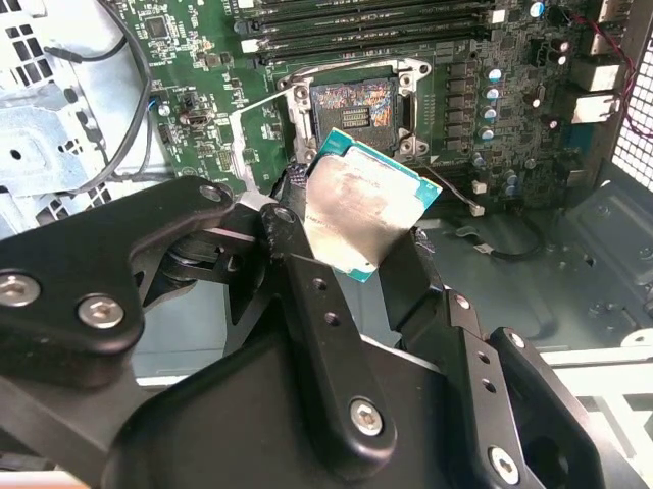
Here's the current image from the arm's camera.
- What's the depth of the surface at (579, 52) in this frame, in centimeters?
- 25 centimeters
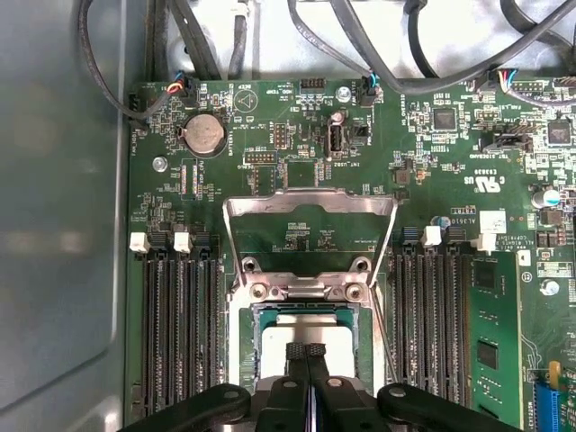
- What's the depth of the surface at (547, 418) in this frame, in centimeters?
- 17 centimeters
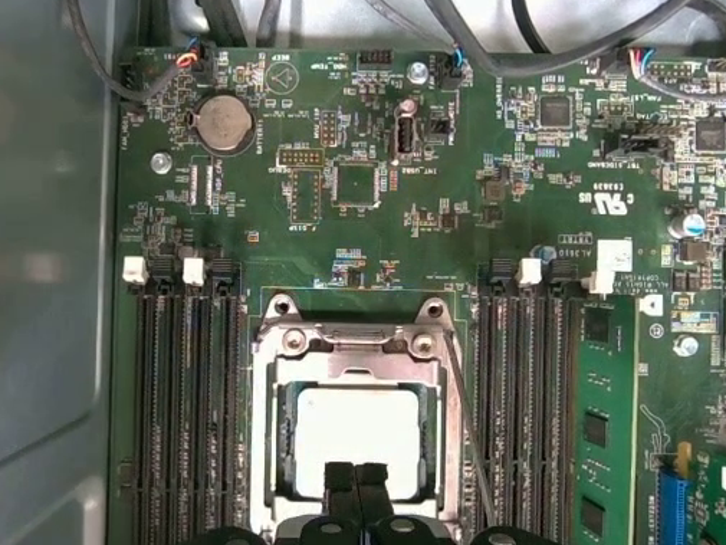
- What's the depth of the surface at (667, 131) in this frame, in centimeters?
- 22 centimeters
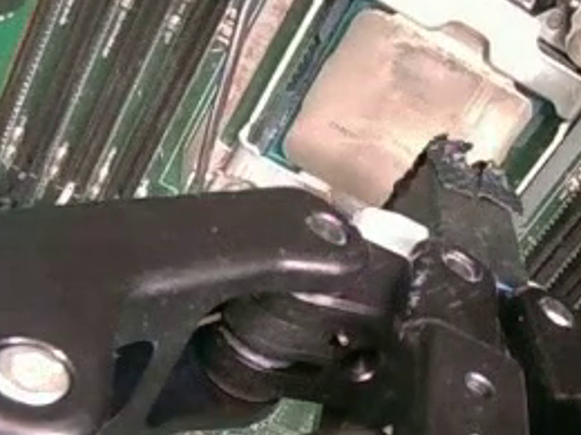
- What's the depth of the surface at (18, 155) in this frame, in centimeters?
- 20 centimeters
